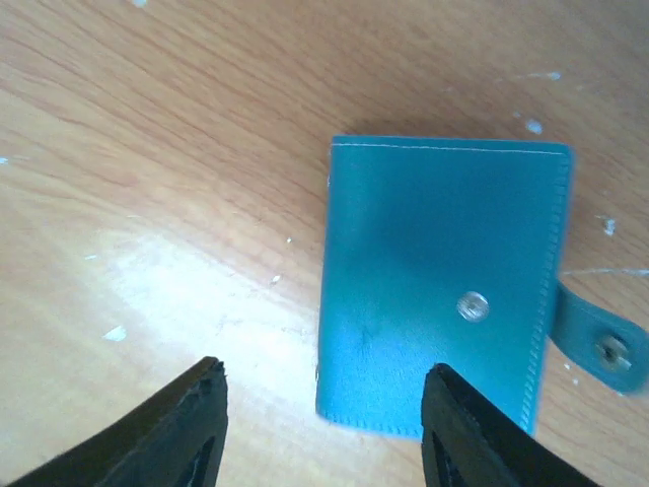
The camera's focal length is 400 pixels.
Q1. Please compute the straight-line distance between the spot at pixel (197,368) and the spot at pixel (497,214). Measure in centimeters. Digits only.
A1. 9.5

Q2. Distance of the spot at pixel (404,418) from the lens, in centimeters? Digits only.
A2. 14.0

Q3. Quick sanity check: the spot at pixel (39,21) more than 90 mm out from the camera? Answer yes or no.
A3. yes

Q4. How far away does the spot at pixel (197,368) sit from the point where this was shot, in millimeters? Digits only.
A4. 83

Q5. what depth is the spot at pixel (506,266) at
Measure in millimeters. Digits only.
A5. 124

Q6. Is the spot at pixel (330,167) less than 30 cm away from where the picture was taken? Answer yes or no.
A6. yes

